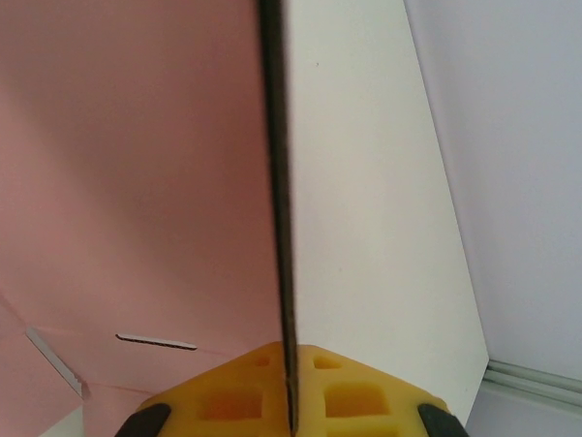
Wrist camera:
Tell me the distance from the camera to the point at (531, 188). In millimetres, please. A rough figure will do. Close to 458 mm.
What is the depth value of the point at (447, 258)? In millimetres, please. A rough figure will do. Roughly 471 mm from the viewpoint.
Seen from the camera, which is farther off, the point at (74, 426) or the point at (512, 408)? The point at (512, 408) is further away.
